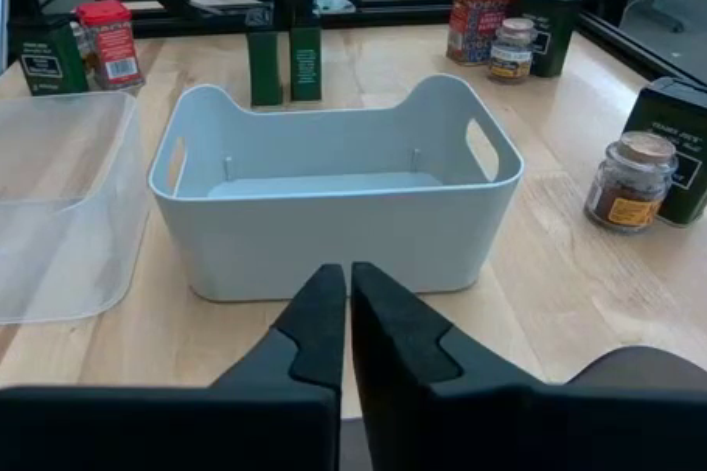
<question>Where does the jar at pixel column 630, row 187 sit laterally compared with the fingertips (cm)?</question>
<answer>19.7 centimeters to the right.</answer>
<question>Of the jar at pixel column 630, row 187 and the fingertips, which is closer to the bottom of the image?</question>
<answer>The fingertips.</answer>
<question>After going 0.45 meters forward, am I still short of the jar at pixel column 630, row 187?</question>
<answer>No.</answer>
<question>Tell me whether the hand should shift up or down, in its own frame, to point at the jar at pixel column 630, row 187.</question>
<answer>Down.</answer>
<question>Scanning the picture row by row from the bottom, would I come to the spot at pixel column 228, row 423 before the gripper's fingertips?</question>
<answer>Yes.</answer>
